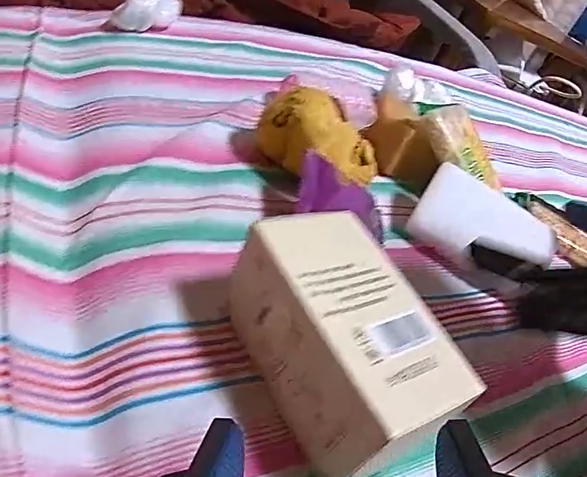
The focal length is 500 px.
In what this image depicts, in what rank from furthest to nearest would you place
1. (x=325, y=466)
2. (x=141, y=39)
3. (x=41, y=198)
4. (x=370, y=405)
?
1. (x=141, y=39)
2. (x=41, y=198)
3. (x=325, y=466)
4. (x=370, y=405)

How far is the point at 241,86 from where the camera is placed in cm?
37.2

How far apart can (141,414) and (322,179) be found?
5.89 inches

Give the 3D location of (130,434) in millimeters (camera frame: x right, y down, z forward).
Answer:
(-62, 71, 171)

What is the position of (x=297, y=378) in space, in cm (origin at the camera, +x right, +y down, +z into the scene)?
(0.1, 5.1, 17.9)

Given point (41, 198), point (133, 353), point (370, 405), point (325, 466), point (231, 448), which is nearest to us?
point (231, 448)

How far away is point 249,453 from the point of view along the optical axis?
0.178 metres

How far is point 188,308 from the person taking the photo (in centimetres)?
21.6

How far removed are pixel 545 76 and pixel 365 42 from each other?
0.895 m

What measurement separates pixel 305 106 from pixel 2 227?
175 millimetres

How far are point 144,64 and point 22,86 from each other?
96 mm

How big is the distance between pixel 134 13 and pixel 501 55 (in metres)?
1.066

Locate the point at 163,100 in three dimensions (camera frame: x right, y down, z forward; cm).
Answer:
(-8.9, -9.5, 32.5)

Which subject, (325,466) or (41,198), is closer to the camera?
(325,466)

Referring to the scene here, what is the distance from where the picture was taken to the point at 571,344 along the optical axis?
29.5cm

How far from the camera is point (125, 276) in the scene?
0.219 meters

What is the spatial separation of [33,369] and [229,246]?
0.114 m

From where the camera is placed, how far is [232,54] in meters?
0.406

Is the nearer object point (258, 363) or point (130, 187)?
point (258, 363)

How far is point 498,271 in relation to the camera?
10.17 inches

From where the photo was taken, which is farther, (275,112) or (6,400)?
(275,112)

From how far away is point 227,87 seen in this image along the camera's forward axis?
14.32 inches

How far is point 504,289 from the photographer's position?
12.12 inches
